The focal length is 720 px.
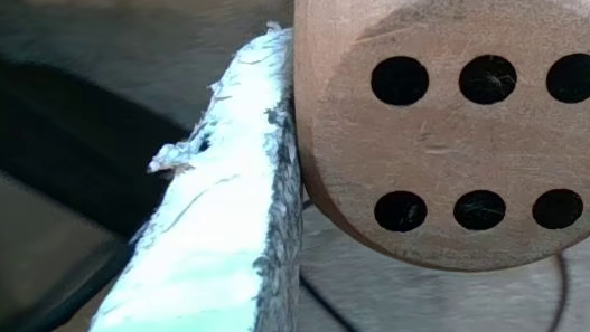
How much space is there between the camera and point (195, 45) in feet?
1.903

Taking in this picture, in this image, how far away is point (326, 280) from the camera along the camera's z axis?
2.353 feet

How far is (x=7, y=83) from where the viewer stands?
1.272 feet

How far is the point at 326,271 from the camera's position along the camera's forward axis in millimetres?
712

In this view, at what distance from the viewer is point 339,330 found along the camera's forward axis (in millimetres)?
757

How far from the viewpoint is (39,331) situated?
15.72 inches

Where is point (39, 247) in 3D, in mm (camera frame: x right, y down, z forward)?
(-122, 39, 381)

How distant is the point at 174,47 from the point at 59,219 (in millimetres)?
238

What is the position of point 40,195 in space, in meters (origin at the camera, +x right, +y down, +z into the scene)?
(-0.118, 0.013, 0.368)

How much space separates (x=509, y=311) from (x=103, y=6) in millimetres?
474

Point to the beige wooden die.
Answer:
(476, 74)

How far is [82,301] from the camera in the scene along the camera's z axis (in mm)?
400

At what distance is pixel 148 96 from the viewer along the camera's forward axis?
24.08 inches
